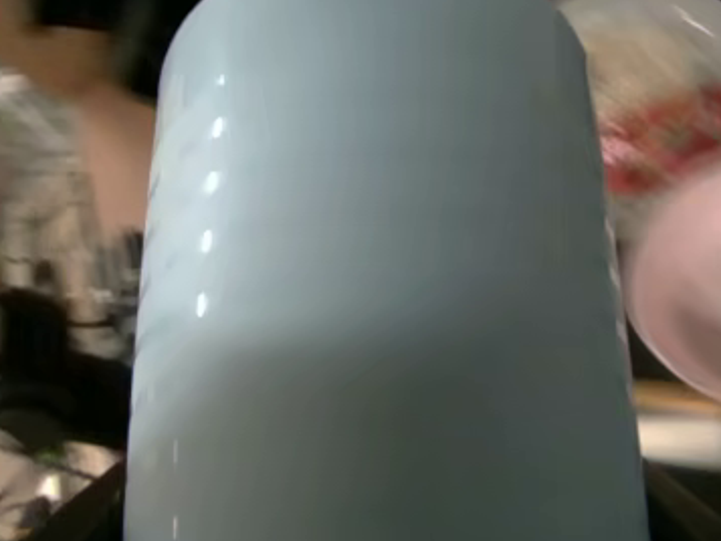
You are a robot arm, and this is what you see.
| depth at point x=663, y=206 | 319 mm |
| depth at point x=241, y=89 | 78 mm |
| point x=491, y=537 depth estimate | 65 mm |
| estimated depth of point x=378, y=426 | 65 mm |
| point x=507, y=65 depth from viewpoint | 79 mm |
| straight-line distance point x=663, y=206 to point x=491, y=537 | 295 mm |
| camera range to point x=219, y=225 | 75 mm |
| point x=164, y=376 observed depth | 76 mm |
